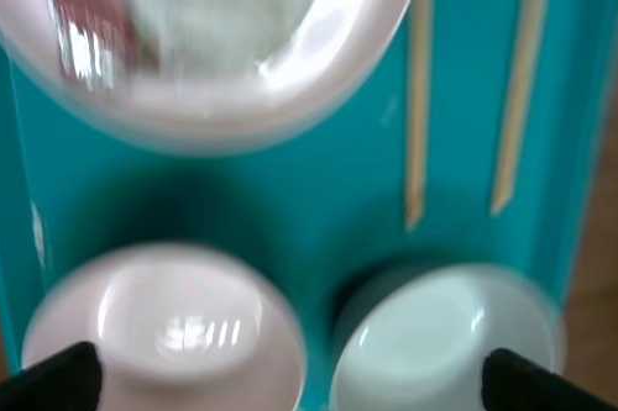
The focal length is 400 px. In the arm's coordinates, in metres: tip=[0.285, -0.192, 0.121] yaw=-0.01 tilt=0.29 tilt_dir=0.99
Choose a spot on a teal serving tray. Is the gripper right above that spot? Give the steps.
Teal serving tray: at (294, 205)
Going straight down, the gripper lands at: (253, 236)
Offset right in the image ~ 0.023 m
Offset up in the image ~ 0.017 m
Image right, in the arm's axes = (cos(yaw), sin(yaw)) = (cos(-0.01), sin(-0.01)) = (1.000, -0.010)
Image up, in the arm's axes = (-sin(yaw), cos(yaw)) = (0.010, 1.000)
Move = offset right * image right + offset up * image up = 0.023 * (1.000, -0.010) + 0.017 * (0.010, 1.000) = (0.023, 0.017) m
Goal = tip + move = (0.285, -0.192) + (0.023, 0.017) = (0.308, -0.175) m
Length of the move = sqrt(0.023**2 + 0.017**2) = 0.029 m
Lined up (within 0.02 m)? 0.029 >= 0.02, so no
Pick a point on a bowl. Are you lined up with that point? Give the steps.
Bowl: at (418, 333)
Going straight down, the gripper lands at: (253, 236)
Offset right in the image ~ 0.098 m
Offset up in the image ~ -0.062 m
Image right, in the arm's axes = (cos(yaw), sin(yaw)) = (cos(-0.01), sin(-0.01)) = (1.000, -0.010)
Image up, in the arm's axes = (-sin(yaw), cos(yaw)) = (0.010, 1.000)
Move = offset right * image right + offset up * image up = 0.098 * (1.000, -0.010) + (-0.062) * (0.010, 1.000) = (0.097, -0.063) m
Goal = tip + move = (0.285, -0.192) + (0.097, -0.063) = (0.382, -0.255) m
Length of the move = sqrt(0.097**2 + (-0.063)**2) = 0.116 m
Lined up (within 0.02 m)? 0.116 >= 0.02, so no
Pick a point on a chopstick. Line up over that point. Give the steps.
Chopstick: at (535, 20)
Going straight down, the gripper lands at: (253, 236)
Offset right in the image ~ 0.151 m
Offset up in the image ~ 0.117 m
Image right, in the arm's axes = (cos(yaw), sin(yaw)) = (cos(-0.01), sin(-0.01)) = (1.000, -0.010)
Image up, in the arm's axes = (-sin(yaw), cos(yaw)) = (0.010, 1.000)
Move = offset right * image right + offset up * image up = 0.151 * (1.000, -0.010) + 0.117 * (0.010, 1.000) = (0.152, 0.115) m
Goal = tip + move = (0.285, -0.192) + (0.152, 0.115) = (0.437, -0.077) m
Length of the move = sqrt(0.152**2 + 0.115**2) = 0.191 m
Lined up to begin with (within 0.02 m)? 0.191 >= 0.02, so no
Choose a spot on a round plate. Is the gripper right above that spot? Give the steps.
Round plate: at (220, 117)
Going straight down, the gripper lands at: (253, 236)
Offset right in the image ~ -0.016 m
Offset up in the image ~ 0.062 m
Image right, in the arm's axes = (cos(yaw), sin(yaw)) = (cos(-0.01), sin(-0.01)) = (1.000, -0.010)
Image up, in the arm's axes = (-sin(yaw), cos(yaw)) = (0.010, 1.000)
Move = offset right * image right + offset up * image up = -0.016 * (1.000, -0.010) + 0.062 * (0.010, 1.000) = (-0.015, 0.062) m
Goal = tip + move = (0.285, -0.192) + (-0.015, 0.062) = (0.270, -0.130) m
Length of the move = sqrt((-0.015)**2 + 0.062**2) = 0.064 m
Lined up (within 0.02 m)? 0.064 >= 0.02, so no
